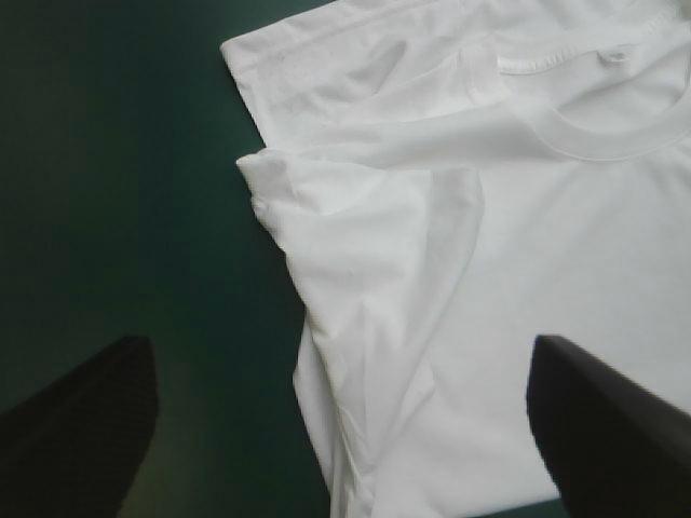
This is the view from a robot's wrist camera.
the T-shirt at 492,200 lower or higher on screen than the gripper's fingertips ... higher
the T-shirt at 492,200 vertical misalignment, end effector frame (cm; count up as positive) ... -3.0
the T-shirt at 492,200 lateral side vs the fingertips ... right
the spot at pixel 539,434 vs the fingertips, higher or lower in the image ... lower
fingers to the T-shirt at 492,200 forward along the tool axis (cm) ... 22.6
